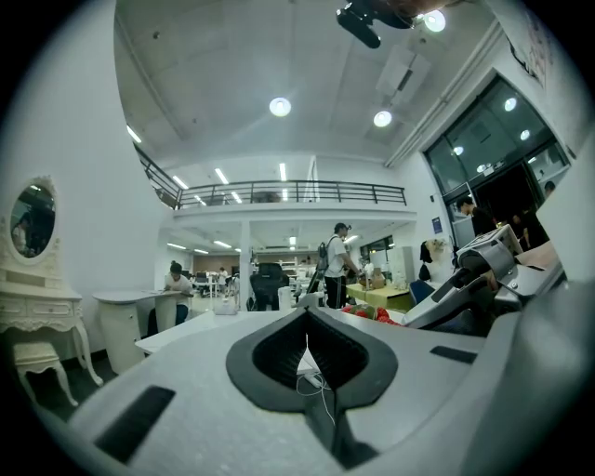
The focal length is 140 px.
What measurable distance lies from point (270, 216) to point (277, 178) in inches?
153.44

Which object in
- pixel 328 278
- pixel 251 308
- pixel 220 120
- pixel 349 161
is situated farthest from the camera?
pixel 349 161

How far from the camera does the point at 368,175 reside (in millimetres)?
4829

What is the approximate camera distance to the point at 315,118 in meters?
4.037

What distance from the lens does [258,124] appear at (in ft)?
13.040

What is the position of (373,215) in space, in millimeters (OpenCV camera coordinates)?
(2228, -719, 4104)

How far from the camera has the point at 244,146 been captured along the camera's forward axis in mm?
4398

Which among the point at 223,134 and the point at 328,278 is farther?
the point at 223,134

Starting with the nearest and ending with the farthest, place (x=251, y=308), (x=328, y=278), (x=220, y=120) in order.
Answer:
(x=328, y=278) < (x=251, y=308) < (x=220, y=120)

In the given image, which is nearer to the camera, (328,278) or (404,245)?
(328,278)

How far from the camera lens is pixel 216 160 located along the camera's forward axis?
14.447 ft

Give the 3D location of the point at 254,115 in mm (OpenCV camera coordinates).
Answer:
(-1575, -4055, 3655)

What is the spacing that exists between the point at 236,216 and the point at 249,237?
741 mm

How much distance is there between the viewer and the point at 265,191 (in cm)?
430.3

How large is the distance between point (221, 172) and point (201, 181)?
152.3 cm

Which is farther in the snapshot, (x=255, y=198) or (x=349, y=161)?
(x=349, y=161)

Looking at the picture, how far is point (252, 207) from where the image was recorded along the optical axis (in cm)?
370.4

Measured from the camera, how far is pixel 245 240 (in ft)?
11.552

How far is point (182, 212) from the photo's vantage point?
3513mm

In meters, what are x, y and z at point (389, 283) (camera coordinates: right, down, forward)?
(1.232, 0.637, 1.762)

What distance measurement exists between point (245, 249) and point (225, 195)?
206.1 cm

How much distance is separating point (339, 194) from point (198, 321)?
4.554 m

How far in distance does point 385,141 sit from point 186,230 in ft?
28.331
